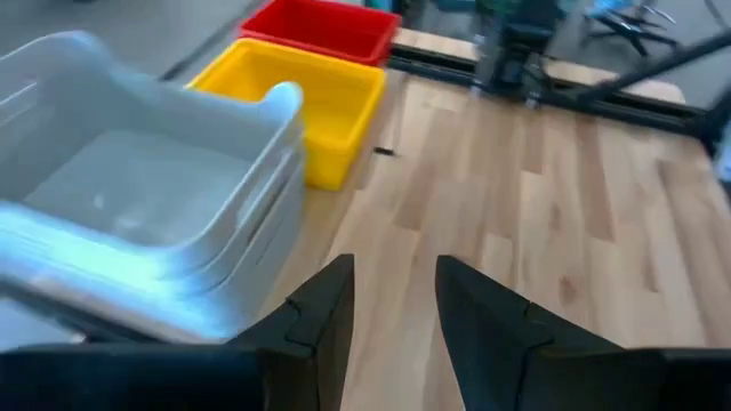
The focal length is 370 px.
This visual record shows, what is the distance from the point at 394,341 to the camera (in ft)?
1.343

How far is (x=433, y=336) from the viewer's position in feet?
1.364

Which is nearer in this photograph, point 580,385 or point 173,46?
point 580,385

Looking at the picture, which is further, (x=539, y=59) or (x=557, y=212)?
(x=539, y=59)

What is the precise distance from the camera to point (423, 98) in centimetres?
71.6

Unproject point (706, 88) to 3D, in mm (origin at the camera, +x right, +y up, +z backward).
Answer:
(714, 254, -773)

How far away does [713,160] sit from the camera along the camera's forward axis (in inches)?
25.63

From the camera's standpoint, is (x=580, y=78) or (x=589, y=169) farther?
(x=580, y=78)

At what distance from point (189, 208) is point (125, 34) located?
2.338 m

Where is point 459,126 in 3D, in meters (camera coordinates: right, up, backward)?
(0.165, 0.149, -0.667)

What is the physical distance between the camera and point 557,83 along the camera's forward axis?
748 mm

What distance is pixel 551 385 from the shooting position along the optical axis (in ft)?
0.173

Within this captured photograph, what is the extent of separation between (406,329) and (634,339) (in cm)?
26.8

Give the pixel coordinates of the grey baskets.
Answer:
(149, 228)

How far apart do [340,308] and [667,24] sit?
10.486 ft

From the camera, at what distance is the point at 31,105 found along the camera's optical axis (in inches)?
10.65

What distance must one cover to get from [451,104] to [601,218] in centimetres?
32.7

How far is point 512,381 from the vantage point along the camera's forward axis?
64 millimetres
